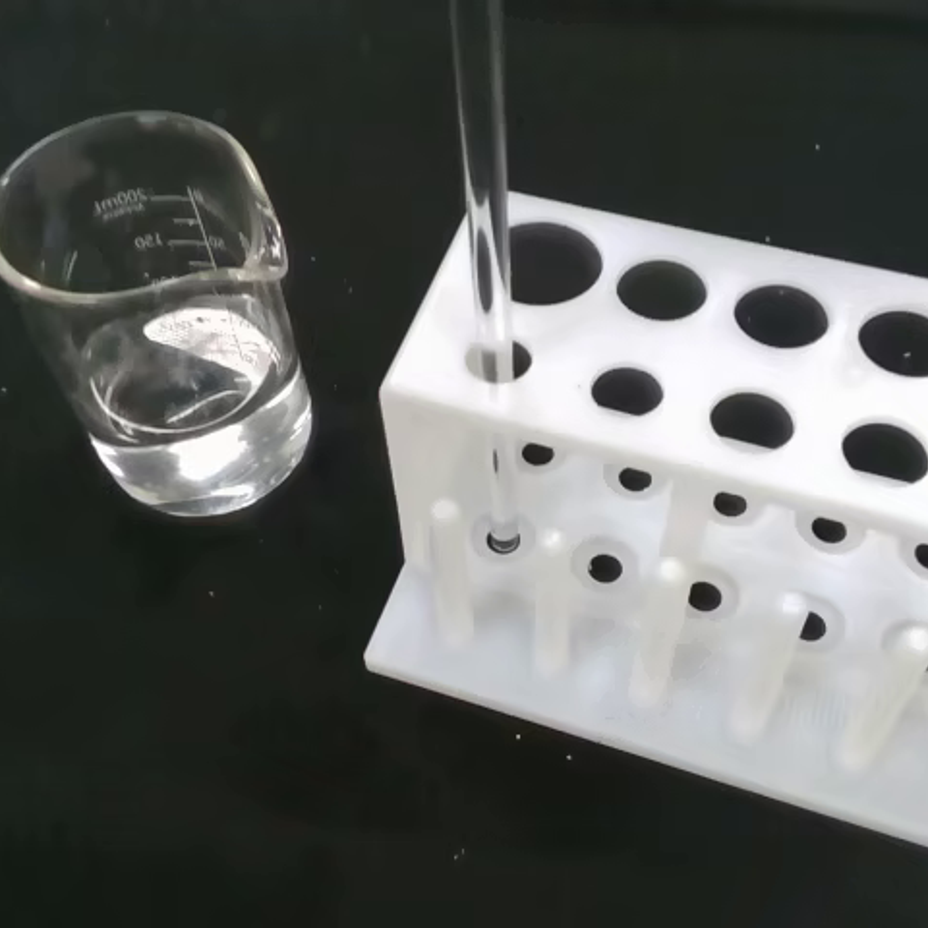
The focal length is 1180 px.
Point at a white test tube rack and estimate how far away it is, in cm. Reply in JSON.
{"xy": [764, 563], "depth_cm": 33.3}
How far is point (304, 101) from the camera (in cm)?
45.8
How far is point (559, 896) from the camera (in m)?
0.29
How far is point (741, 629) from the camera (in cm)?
32.2
